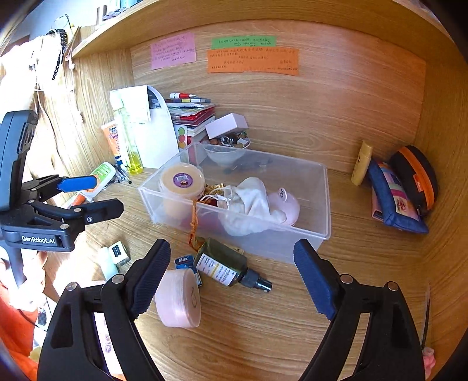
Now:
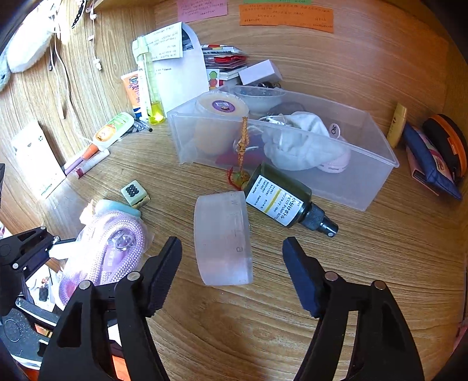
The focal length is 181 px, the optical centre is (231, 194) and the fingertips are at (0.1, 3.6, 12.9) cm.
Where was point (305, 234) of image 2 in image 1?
[245, 289]
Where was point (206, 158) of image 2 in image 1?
[172, 221]
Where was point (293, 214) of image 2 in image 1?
[229, 280]
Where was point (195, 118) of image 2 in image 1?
[159, 195]
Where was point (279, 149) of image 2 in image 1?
[226, 221]
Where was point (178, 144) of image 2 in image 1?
[149, 209]
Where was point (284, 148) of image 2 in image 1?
[230, 220]
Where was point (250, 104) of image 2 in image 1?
[216, 159]
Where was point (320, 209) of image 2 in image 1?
[255, 273]
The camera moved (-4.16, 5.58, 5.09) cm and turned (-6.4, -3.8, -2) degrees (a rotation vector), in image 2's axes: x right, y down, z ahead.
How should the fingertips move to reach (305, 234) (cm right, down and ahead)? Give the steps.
Same point in image 1: (245, 289)
Lens distortion: too large to triangulate
Depth: about 15.6 cm
Right of the camera: about 7.0 cm
Down from the camera: about 3.7 cm
Offset = (right, down, depth) - fingertips = (7.0, 3.7, 15.6) - (0.1, 3.6, 12.9) = (6.9, 0.1, 2.7) cm
Would the fingertips close on that exact spot? no
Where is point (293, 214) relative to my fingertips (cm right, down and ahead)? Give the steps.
Same point in image 1: (229, 280)
Lens distortion: small
With the camera's turn undone = (229, 280) rotated by (6.4, 3.8, 2) degrees = (238, 257)
Parallax in x = 238 - 293 = -55 px
Pixels from centre = 238 - 231 = 7 px
Depth = (focal length * move right - pixels from centre * move ahead) / parallax = (181 * (-4.16) - 7 * 5.09) / (-55) = (-752.96 - 35.63) / (-55) = -788.59 / (-55) = 14.3 cm
Right of the camera: about 5.1 cm
Down from the camera: about 1.6 cm
Offset = (right, down, depth) - fingertips = (5.1, 1.6, 14.3) - (0.1, 3.6, 12.9) = (5.0, -2.0, 1.4) cm
Would the fingertips close on that exact spot? no
